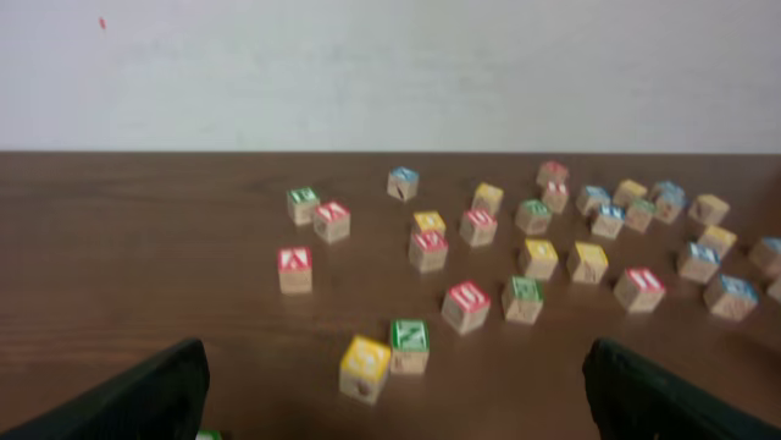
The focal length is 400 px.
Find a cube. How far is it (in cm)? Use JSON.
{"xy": [730, 297], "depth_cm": 40.3}
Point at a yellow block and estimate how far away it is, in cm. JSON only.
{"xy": [367, 356], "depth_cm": 29.7}
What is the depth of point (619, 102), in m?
0.67
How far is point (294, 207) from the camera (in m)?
0.45
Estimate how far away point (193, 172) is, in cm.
52.7
